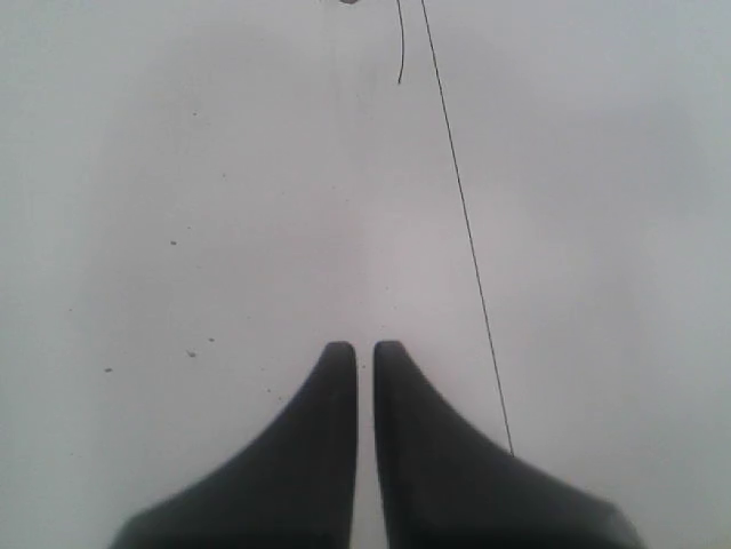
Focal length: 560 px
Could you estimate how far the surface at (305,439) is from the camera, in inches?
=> approximately 3.0 inches
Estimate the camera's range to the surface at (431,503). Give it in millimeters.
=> approximately 55 millimeters
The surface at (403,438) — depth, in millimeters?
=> approximately 73 millimeters
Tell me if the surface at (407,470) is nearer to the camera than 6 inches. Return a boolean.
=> true
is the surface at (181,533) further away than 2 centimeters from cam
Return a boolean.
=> true
